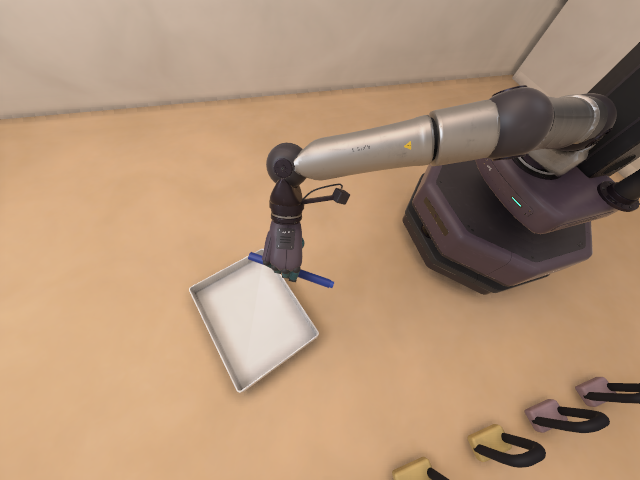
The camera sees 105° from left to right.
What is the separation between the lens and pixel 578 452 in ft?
2.241

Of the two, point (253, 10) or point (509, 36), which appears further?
point (509, 36)

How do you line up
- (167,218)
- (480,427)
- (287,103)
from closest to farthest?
1. (480,427)
2. (167,218)
3. (287,103)

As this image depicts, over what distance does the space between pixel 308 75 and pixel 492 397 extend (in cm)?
156.9

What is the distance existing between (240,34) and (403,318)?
1343 millimetres

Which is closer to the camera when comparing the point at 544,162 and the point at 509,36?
the point at 544,162

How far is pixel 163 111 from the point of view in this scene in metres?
1.211

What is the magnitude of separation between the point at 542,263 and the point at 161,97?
1656 millimetres

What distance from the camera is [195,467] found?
0.601 meters

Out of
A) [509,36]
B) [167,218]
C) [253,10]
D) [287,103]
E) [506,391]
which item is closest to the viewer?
[506,391]

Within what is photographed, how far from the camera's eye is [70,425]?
0.618 meters

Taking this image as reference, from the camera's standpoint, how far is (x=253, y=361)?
718 millimetres

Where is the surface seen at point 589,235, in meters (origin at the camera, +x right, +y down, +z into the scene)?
(0.799, -0.013, 0.733)

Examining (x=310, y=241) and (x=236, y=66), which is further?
(x=236, y=66)

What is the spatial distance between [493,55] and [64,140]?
2.340 metres

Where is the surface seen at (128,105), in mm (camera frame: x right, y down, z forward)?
(-922, -648, 1190)

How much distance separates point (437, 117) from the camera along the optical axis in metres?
0.357

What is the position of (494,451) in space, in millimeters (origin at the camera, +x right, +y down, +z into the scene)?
(417, 506, 591)

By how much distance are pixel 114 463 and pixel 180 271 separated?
0.492 meters

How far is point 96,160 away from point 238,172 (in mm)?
582

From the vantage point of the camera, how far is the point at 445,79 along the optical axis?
1581 millimetres

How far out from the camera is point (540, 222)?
1.945 ft

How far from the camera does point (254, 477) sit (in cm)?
60.1
